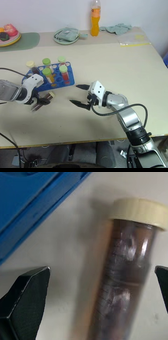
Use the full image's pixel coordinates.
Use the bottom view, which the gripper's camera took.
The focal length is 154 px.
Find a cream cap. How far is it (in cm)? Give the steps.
Location: (140, 212)
Endpoints: (139, 222), (144, 198)
Size in pixels = sqrt((144 - 139)**2 + (222 - 198)**2) = 25 px
Physical size ~ 1.4 cm
Depth = focal length * physical size / size in pixels = 154 * 1.4 / 25 = 8.6 cm
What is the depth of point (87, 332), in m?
0.104
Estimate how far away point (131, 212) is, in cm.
8.6
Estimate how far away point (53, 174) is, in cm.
6.6
